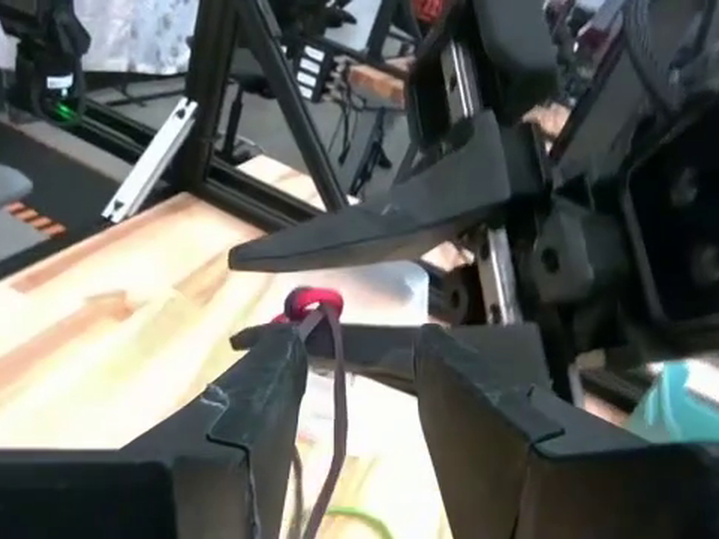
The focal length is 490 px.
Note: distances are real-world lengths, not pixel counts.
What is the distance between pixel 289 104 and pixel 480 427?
1.504 feet

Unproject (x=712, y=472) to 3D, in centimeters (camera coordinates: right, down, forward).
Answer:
(2.7, 1.5, 3.9)

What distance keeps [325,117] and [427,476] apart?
58.23 inches

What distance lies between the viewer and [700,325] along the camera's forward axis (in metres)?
0.117

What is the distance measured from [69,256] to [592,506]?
0.451m

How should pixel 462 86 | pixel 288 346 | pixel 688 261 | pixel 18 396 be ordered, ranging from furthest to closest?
1. pixel 18 396
2. pixel 462 86
3. pixel 688 261
4. pixel 288 346

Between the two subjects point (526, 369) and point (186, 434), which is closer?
point (186, 434)

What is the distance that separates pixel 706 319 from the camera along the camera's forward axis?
11.5cm

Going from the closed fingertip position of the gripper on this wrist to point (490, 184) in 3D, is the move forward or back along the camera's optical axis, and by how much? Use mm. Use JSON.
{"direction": "forward", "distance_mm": 23}

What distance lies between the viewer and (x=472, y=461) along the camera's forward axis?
0.257 feet

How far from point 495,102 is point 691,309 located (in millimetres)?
84

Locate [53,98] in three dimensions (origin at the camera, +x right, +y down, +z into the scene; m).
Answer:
(-0.428, -0.240, 0.642)

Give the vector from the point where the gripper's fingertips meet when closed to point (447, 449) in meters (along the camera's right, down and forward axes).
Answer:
(0.014, 0.015, -0.022)

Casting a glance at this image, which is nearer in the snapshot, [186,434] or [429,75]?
[186,434]

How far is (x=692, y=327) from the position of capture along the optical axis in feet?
0.390

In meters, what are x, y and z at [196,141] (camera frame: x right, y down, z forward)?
(-0.181, -0.143, 0.529)

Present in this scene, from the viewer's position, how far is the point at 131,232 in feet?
1.522

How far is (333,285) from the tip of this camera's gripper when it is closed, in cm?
37.2

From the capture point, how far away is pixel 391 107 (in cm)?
147.7

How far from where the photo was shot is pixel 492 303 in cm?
15.0

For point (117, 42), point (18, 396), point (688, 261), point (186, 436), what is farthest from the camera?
point (117, 42)

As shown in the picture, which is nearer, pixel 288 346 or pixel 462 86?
pixel 288 346

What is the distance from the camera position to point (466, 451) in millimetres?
81

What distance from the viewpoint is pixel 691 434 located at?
1.487 ft

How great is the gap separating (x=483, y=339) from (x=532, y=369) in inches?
0.52

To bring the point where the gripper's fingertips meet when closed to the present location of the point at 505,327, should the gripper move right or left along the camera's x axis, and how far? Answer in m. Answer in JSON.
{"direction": "right", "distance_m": 0.035}

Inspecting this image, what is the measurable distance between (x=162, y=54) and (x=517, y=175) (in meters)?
3.047
